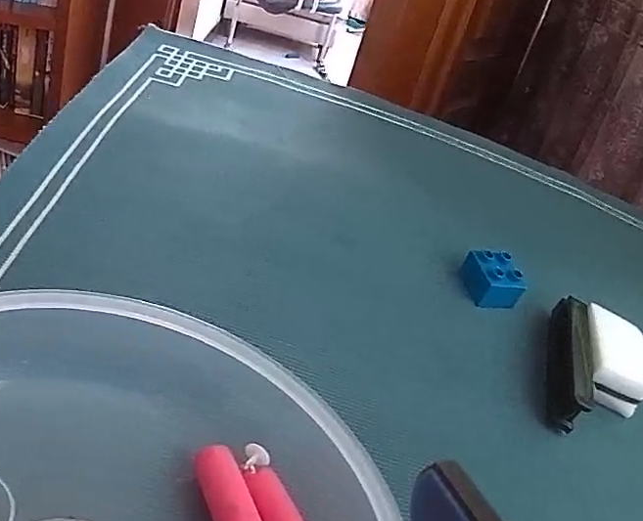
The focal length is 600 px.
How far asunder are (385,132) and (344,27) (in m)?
2.773

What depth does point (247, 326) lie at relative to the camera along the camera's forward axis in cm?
28.7

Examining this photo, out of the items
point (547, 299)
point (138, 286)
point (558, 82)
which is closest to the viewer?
point (138, 286)

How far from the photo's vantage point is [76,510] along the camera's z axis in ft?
0.599

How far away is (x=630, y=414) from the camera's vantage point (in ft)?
1.095

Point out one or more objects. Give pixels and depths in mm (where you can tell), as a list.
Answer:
- blue brick (493, 278): 357 mm
- clear plastic bowl (92, 302)

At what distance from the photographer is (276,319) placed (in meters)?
0.298

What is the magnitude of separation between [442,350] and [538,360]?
0.238 ft

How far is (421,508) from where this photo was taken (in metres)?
0.110

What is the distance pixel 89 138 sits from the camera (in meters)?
0.370

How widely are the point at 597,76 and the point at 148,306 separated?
0.751 metres

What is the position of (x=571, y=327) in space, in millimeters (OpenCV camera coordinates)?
(153, 37, 339)

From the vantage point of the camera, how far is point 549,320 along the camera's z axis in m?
0.381

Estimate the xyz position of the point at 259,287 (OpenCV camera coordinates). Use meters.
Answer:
(-0.032, 0.014, 0.311)

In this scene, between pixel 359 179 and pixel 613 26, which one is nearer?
pixel 359 179

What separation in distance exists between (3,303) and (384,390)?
0.177 meters

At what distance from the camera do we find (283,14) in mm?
2783

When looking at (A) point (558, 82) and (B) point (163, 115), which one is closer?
(B) point (163, 115)
